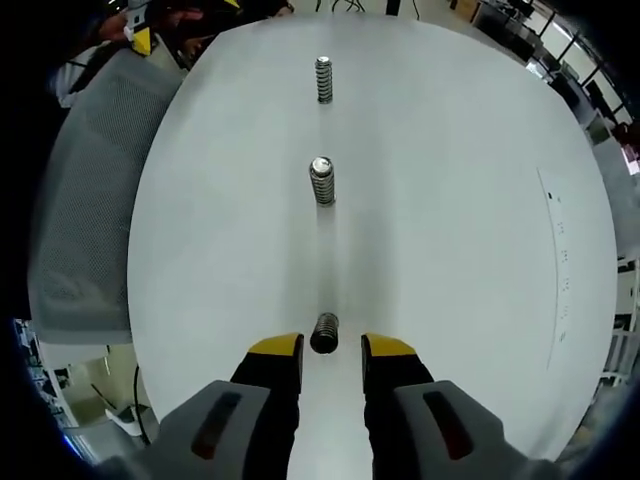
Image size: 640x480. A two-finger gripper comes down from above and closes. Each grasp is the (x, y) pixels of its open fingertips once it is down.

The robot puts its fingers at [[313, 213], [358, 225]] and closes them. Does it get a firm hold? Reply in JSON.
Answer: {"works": false, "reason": "misses"}

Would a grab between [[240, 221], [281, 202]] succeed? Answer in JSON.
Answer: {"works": false, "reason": "misses"}

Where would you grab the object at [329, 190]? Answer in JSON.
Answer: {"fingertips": [[321, 221], [326, 155]]}

